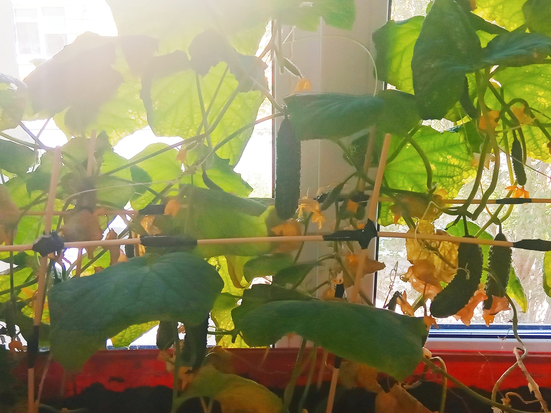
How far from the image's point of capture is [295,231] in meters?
0.60

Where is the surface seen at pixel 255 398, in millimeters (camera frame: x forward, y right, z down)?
(567, -20, 198)

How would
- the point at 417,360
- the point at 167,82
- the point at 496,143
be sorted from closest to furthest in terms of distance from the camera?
1. the point at 417,360
2. the point at 496,143
3. the point at 167,82

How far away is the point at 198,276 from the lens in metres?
0.49

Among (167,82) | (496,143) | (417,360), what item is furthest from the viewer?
(167,82)

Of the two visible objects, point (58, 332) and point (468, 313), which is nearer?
point (58, 332)

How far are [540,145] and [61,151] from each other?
1.91 feet

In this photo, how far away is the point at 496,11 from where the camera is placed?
630mm

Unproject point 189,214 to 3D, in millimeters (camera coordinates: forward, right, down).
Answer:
(589, -92, 9)

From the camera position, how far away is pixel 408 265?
41.9 inches

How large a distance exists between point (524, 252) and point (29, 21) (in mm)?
966

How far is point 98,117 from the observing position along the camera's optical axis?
0.66 meters

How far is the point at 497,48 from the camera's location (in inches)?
19.2

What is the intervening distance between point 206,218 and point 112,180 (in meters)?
0.14

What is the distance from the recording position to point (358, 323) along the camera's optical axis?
1.55 feet

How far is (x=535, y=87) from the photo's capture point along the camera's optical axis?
0.64 meters

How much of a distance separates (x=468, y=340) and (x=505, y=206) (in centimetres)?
25

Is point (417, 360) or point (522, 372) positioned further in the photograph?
point (522, 372)

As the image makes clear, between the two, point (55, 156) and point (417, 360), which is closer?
point (417, 360)

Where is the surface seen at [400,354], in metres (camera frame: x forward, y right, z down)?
(0.45, 0.11, 0.12)

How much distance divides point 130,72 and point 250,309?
11.2 inches

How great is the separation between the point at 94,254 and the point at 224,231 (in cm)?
22

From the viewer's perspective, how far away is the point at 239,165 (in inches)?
37.1
